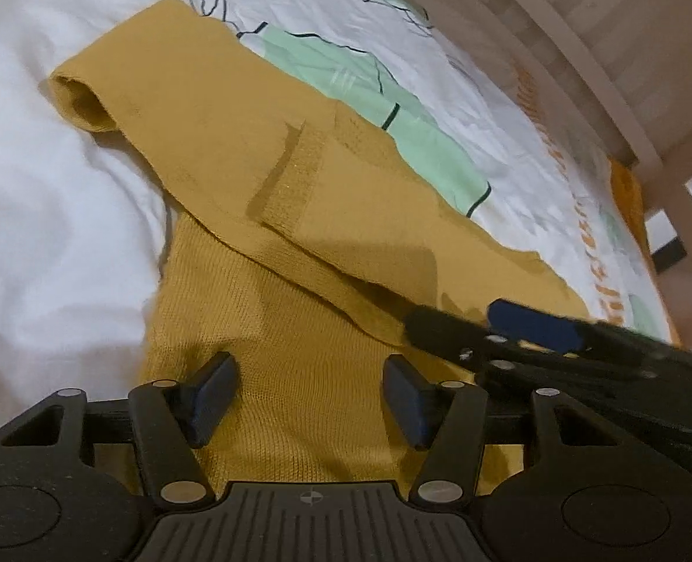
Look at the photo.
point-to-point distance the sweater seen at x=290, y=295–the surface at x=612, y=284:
57.4 cm.
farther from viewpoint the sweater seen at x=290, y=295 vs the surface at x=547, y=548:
The sweater seen at x=290, y=295.
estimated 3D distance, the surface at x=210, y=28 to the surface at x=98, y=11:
6.7 cm.
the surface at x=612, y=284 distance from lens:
56.0 cm.
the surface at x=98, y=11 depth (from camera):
17.5 cm.
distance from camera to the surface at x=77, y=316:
11.1 cm.
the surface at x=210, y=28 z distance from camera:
21.0 cm.
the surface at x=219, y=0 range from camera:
28.3 cm.
